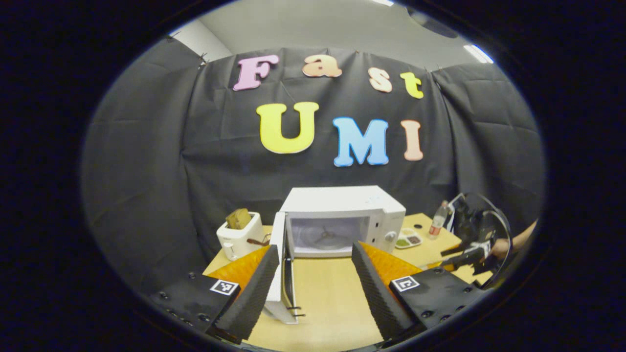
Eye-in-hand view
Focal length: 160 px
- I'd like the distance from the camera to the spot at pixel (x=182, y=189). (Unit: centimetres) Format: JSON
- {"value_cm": 66.7}
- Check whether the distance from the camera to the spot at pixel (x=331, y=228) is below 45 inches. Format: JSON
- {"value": true}
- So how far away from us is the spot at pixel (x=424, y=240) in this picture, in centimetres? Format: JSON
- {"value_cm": 58.5}
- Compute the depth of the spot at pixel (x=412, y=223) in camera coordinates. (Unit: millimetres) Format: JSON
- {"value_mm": 761}
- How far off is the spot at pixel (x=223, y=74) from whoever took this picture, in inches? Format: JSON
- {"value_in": 26.4}
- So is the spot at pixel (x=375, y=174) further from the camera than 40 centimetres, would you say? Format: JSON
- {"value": true}
